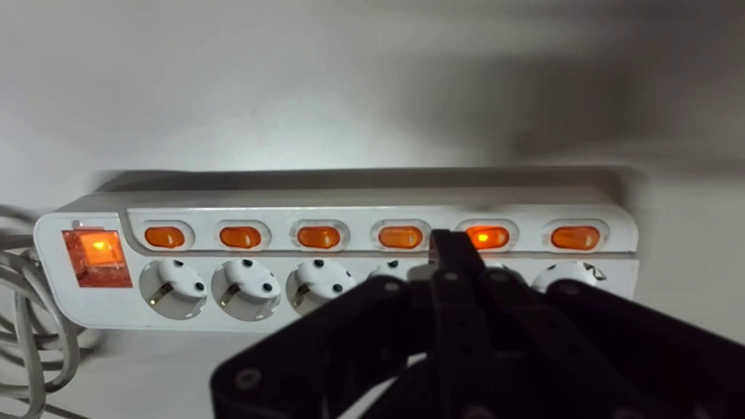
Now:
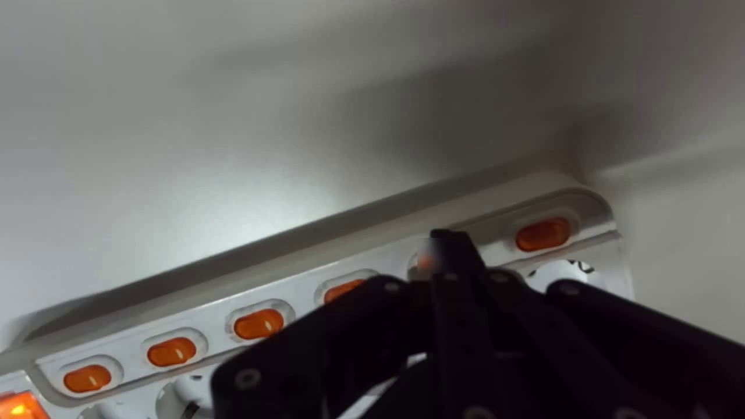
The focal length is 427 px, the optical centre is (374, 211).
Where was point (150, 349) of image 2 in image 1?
[223, 229]
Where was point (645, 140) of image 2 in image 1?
[685, 188]
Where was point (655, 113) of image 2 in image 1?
[702, 167]
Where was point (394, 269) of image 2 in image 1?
[443, 227]
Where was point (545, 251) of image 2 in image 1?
[572, 251]
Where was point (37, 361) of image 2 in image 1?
[128, 209]
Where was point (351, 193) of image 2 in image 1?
[423, 154]
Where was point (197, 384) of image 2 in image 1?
[245, 271]
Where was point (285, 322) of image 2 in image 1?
[339, 242]
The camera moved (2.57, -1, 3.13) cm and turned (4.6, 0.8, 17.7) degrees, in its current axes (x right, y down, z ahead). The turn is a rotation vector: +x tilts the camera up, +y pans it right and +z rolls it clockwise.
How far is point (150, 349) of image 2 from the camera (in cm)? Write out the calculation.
In image 1: (223, 229)
Lens distortion: small
Without the rotation = (223, 229) rotated by (-4.6, -0.8, -17.7) degrees = (233, 310)
Disparity in x = 233 - 150 = 83 px
Pixels from centre = 233 - 374 = -141 px
Depth = (focal length * move right - pixels from centre * move ahead) / disparity = (427 * 2.57 - (-141) * 3.13) / 83 = (1097.39 - (-441.33)) / 83 = 1538.72 / 83 = 18.5 cm
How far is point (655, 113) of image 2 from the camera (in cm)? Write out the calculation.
In image 1: (702, 167)
Lens distortion: small
Without the rotation = (702, 167) rotated by (-4.6, -0.8, -17.7) degrees = (665, 107)
Disparity in x = 665 - 655 = 10 px
Pixels from centre = 665 - 374 = 291 px
Depth = (focal length * move right - pixels from centre * move ahead) / disparity = (427 * 2.57 - 291 * 3.13) / 10 = (1097.39 - 910.83) / 10 = 186.56 / 10 = 18.7 cm
